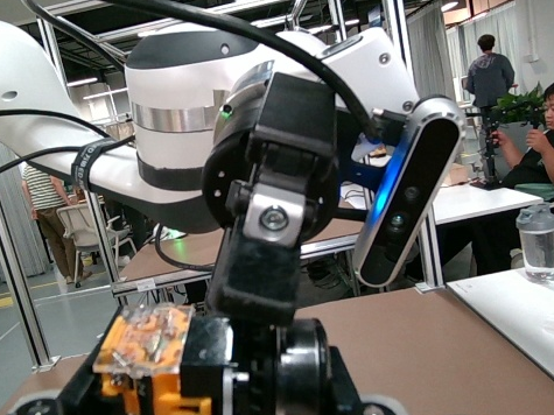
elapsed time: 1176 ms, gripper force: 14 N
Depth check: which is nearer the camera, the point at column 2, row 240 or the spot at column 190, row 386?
the spot at column 190, row 386

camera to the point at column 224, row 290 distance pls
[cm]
12.3 cm

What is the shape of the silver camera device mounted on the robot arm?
It is a long bar with rounded ends.

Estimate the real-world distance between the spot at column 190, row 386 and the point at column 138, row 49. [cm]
24.9 cm

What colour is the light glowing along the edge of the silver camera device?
The glowing light is blue.

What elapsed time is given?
1176 ms

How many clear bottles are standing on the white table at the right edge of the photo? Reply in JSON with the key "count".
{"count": 1}

